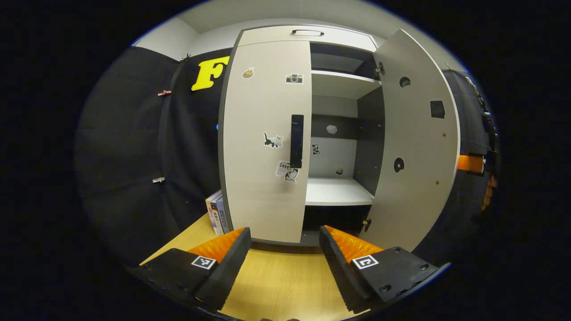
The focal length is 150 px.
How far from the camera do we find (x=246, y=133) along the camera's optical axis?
1.237 feet

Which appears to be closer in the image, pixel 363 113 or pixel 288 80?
pixel 288 80

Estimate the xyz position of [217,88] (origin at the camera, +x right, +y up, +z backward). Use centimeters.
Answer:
(-40.9, 51.0, -69.0)

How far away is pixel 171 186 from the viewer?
77.8cm

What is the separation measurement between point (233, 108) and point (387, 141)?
1.515 feet

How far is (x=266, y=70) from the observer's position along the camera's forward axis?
0.33 meters

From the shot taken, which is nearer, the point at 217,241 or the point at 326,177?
the point at 217,241

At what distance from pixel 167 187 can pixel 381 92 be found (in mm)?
1328

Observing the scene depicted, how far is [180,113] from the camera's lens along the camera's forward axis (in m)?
0.70

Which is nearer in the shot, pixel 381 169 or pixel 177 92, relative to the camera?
pixel 381 169

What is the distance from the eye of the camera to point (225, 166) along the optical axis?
40.6 centimetres

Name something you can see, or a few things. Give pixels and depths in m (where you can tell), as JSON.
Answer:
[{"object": "black vertical handle", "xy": [296, 140], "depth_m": 0.333}, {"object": "wooden tabletop", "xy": [281, 281]}]

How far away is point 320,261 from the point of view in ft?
1.38

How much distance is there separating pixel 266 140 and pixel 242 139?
6.8cm

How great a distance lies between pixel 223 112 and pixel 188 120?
1.888 feet

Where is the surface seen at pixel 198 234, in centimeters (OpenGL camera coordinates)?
(-44.6, -42.5, -55.1)

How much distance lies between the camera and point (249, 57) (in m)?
0.32

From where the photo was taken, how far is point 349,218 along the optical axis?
0.56 meters
